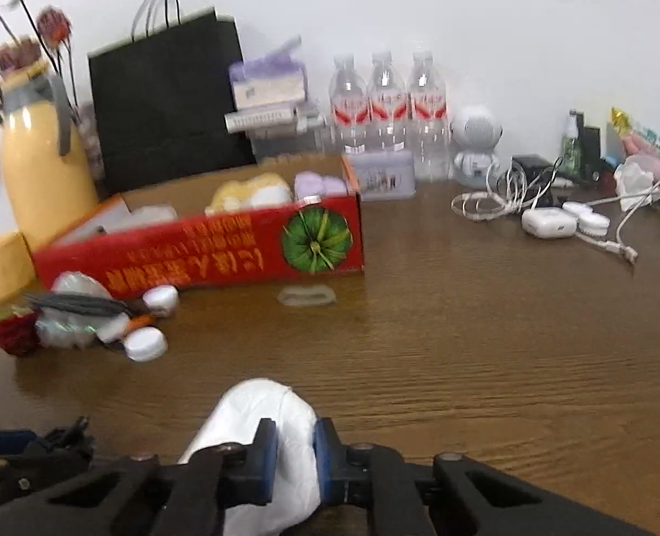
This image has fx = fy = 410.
Prompt: Is the separation between the plain white wall at 457,4 and the camera under 300 millimetres?
Response: no

Prompt: Is the separation between the black paper bag at 168,91 and the camera under 390 millimetres?
Response: no

Prompt: Is the separation between the spot at 77,349 and the camera under 600 millimetres?
Response: yes

Prompt: Is the separation between the spot at 220,259 and the camera under 700 millimetres?
Response: yes

Prompt: Is the separation between the spot at 633,459 and the camera under 57 millimetres?
Response: no

